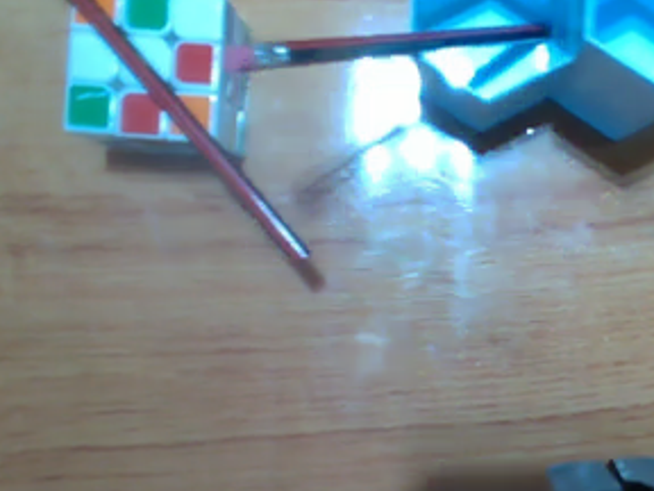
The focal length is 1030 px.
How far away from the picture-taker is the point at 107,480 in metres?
0.44

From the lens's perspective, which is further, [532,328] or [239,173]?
[532,328]

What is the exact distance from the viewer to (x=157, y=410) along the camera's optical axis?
43.6cm

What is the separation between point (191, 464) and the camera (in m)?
0.43

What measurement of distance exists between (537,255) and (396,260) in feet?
0.19

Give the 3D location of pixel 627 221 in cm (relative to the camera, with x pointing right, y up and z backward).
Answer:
(12.4, 1.0, -41.5)

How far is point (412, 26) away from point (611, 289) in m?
0.14

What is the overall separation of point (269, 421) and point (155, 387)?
0.05m

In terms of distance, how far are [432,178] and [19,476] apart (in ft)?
0.69

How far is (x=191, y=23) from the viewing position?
15.00 inches

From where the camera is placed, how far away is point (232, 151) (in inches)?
16.44

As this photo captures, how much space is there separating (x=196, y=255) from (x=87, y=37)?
99 mm

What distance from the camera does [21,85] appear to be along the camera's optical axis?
0.45 m

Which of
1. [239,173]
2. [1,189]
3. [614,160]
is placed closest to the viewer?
[239,173]

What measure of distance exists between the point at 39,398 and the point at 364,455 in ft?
0.45

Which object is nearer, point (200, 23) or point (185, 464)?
point (200, 23)

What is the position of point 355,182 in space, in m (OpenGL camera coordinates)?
(0.012, 0.026, -0.429)

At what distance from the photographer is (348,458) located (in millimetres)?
426

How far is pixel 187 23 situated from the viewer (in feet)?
1.25

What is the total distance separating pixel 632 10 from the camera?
16.02 inches

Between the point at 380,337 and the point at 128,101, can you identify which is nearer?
the point at 128,101

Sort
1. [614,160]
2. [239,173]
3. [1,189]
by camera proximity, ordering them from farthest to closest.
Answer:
[1,189], [614,160], [239,173]

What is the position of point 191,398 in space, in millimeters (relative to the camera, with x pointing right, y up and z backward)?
(-56, -64, -434)
